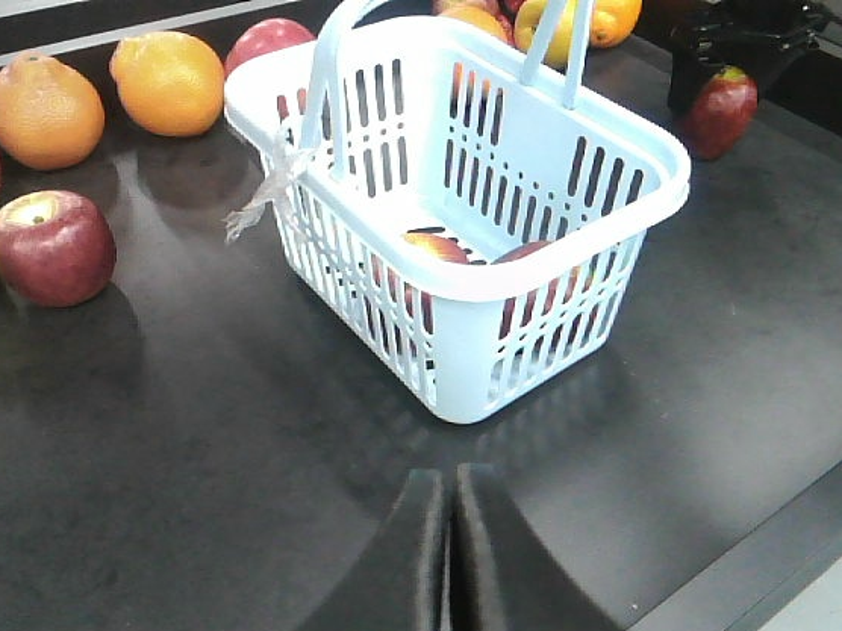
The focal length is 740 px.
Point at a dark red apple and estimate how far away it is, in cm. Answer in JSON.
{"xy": [720, 114], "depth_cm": 66.2}
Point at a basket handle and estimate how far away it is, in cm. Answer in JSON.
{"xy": [326, 68], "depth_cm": 36.4}
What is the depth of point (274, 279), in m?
0.575
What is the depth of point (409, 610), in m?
0.075
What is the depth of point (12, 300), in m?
0.551
